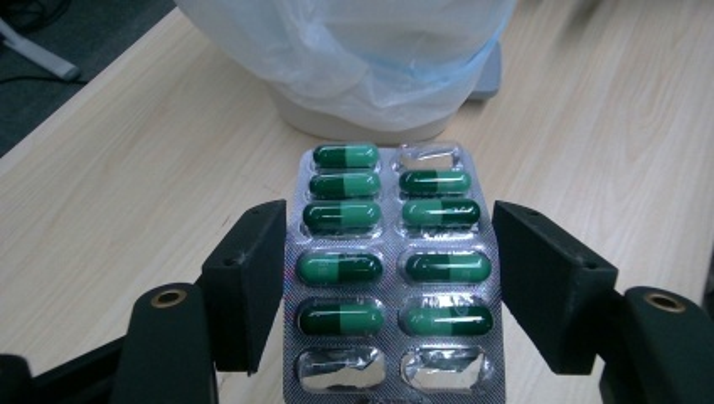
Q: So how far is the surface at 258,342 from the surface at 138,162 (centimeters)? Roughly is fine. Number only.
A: 34
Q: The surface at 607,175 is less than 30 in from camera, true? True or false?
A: true
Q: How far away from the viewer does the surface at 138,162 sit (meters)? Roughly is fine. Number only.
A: 0.35
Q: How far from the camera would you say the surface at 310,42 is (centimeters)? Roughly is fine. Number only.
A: 19
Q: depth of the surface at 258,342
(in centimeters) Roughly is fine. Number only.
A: 8
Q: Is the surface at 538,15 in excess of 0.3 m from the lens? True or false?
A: true
